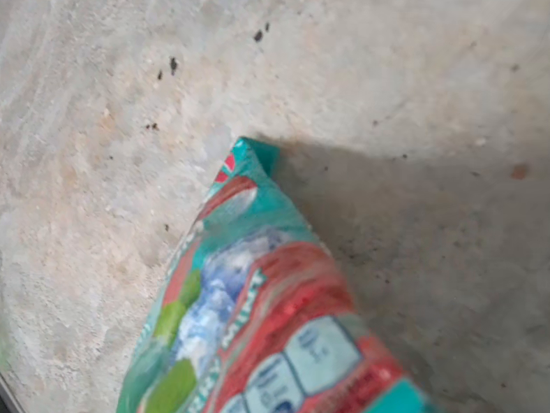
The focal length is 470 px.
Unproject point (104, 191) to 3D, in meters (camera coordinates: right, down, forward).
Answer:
(-0.091, -0.007, 0.239)

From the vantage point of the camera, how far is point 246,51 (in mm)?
194

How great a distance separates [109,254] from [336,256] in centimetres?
12.6

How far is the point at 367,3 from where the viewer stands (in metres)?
0.170

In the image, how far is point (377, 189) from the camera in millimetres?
159

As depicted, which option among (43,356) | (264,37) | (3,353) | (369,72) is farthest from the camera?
(3,353)

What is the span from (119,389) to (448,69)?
18.2cm

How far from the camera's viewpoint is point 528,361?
0.131 meters

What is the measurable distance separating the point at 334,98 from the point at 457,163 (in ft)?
0.145

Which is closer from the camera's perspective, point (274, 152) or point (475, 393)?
point (475, 393)

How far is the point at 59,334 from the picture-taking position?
252 millimetres

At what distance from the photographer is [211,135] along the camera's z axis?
20.0cm

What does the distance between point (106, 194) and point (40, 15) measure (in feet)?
0.441

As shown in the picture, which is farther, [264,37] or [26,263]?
[26,263]

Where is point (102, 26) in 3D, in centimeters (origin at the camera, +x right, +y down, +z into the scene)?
(-9.2, -8.8, 25.2)

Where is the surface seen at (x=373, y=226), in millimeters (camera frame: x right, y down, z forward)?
(28, 7, 157)

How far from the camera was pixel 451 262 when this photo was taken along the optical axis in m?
0.145

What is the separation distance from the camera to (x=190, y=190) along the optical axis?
20.4 centimetres

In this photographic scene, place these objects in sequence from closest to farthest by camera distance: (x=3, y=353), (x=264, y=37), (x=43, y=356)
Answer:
(x=264, y=37) → (x=43, y=356) → (x=3, y=353)

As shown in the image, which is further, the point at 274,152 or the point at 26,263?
the point at 26,263

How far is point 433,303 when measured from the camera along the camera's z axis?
14.5cm

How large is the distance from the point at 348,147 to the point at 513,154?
0.147 feet
